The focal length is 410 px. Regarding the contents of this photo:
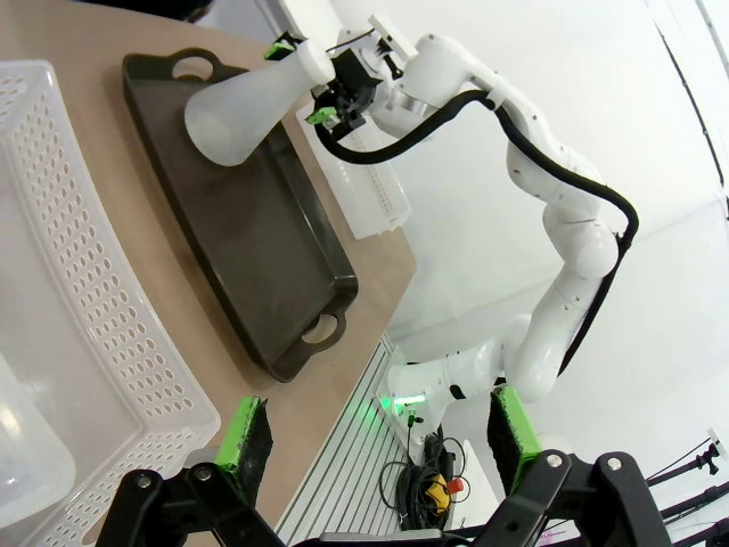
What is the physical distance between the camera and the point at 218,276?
1.286 ft

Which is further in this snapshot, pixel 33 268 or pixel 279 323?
pixel 279 323

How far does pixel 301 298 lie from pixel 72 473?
0.40m

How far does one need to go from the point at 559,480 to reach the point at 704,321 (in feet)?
6.41

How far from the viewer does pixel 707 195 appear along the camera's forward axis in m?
1.25

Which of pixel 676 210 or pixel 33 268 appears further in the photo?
pixel 676 210

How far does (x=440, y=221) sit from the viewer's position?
1643 mm

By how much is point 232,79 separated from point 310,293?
30.1 cm

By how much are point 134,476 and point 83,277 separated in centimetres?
21.2

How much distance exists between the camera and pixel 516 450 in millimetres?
109

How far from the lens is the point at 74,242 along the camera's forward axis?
232mm

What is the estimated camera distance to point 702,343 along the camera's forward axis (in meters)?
1.41

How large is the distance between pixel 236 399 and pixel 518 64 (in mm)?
1490

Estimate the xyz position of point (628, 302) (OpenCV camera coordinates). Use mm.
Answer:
(1094, 97, 1472)

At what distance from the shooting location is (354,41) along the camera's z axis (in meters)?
0.48

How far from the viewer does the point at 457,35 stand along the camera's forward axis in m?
1.34

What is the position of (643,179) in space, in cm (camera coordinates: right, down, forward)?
(110.0, -39.3, 134.1)

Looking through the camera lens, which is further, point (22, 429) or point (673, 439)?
point (673, 439)

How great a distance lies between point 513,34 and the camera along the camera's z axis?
4.200 ft

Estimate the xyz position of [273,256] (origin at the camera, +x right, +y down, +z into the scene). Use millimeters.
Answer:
(-115, -28, 522)

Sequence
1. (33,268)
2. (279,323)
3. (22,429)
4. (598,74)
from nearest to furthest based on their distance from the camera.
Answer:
1. (22,429)
2. (33,268)
3. (279,323)
4. (598,74)

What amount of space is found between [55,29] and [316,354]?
50.7 cm

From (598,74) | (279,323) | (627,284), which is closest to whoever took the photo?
(279,323)
